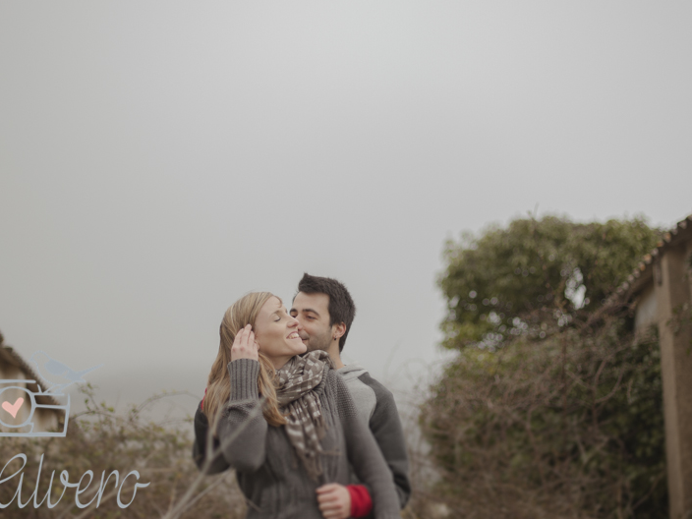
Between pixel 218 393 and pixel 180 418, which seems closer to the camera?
pixel 218 393

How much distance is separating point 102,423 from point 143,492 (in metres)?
0.78

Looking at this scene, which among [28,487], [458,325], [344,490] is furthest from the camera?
[458,325]

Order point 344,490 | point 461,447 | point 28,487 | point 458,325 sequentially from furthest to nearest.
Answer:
point 458,325 → point 461,447 → point 28,487 → point 344,490

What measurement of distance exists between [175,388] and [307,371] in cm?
469

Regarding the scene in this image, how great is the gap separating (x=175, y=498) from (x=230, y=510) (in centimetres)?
55

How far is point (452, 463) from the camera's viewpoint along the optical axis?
8.30 meters

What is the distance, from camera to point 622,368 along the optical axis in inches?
371

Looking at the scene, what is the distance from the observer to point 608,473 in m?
8.74

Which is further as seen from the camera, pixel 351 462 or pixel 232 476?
pixel 232 476

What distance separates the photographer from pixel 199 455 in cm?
269

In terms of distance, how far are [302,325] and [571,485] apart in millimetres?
6156

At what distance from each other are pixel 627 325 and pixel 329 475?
949 centimetres

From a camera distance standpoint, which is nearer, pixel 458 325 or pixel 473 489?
pixel 473 489

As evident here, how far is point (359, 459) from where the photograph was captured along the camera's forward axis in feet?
7.98

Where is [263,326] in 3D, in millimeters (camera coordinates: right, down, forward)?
(-304, 249, 2623)

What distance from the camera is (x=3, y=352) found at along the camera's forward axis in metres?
11.0

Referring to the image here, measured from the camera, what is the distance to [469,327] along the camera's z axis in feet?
49.4

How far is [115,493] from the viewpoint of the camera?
649 centimetres

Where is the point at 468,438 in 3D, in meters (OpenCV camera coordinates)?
(1.39, 2.05, 8.22)

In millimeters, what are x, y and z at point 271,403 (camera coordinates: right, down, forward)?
(-252, 488, 2408)

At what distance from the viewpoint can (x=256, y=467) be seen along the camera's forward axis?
228 centimetres

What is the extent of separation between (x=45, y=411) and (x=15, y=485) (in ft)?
23.1
